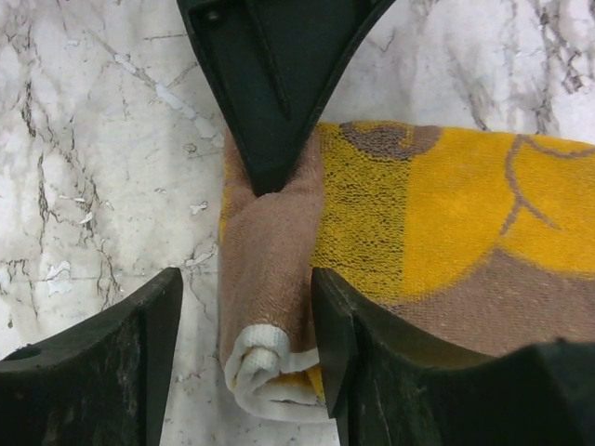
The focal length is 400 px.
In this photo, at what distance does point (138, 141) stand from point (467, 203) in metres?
0.155

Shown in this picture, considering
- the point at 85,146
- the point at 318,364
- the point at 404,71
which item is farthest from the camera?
the point at 404,71

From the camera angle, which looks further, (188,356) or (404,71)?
(404,71)

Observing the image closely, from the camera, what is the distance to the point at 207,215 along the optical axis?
18.5cm

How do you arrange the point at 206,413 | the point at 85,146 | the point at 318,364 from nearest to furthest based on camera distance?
the point at 318,364
the point at 206,413
the point at 85,146

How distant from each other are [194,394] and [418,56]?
203mm

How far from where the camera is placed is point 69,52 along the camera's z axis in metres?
0.196

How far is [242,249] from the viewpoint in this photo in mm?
152

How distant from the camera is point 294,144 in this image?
0.164 meters

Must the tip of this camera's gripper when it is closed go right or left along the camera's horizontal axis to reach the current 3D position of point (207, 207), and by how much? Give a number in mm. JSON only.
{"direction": "left", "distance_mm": 23}

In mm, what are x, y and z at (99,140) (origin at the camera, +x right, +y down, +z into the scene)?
(-95, -40, 187)

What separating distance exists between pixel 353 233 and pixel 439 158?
5.1cm

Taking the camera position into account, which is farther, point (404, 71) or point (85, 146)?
point (404, 71)

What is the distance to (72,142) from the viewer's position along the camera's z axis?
7.27 inches

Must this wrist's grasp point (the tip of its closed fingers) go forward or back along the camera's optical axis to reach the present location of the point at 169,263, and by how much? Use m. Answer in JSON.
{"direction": "forward", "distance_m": 0.029}

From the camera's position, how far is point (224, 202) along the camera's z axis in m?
0.176

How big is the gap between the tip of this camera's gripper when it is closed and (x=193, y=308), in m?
0.041

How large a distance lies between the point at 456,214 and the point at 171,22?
6.77 inches

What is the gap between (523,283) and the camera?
181mm

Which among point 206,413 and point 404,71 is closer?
point 206,413

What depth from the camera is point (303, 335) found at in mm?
129

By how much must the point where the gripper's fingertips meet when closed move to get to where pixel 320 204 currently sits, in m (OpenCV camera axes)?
(0.028, -0.027, 0.024)

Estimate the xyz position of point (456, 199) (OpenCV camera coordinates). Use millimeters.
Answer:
(70, -11, 185)

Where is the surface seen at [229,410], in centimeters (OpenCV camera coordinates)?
(-2.9, 7.8, 16.5)

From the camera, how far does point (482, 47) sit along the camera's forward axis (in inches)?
9.01

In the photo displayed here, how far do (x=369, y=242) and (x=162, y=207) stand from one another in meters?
0.095

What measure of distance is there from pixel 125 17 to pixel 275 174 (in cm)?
12.5
